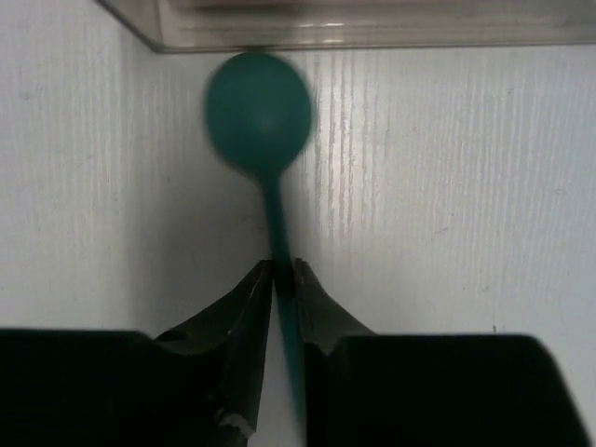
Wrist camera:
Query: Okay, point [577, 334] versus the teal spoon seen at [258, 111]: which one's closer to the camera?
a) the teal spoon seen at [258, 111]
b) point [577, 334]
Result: a
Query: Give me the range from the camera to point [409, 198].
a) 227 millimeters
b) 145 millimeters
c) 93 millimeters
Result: b
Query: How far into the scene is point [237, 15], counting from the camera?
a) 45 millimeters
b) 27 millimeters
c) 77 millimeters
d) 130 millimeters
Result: d
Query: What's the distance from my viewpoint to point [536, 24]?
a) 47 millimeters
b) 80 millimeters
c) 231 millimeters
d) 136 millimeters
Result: d
